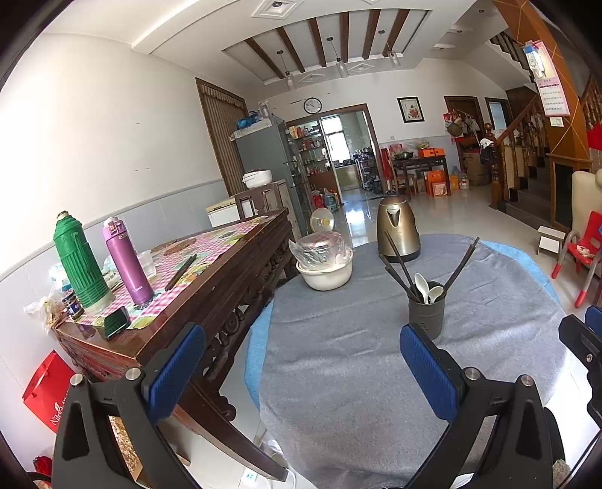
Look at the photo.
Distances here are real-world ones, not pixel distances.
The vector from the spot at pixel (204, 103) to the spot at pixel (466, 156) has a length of 192.1 in.
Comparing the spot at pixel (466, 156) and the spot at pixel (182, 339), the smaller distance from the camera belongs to the spot at pixel (182, 339).
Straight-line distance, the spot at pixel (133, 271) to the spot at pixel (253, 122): 116.6 in.
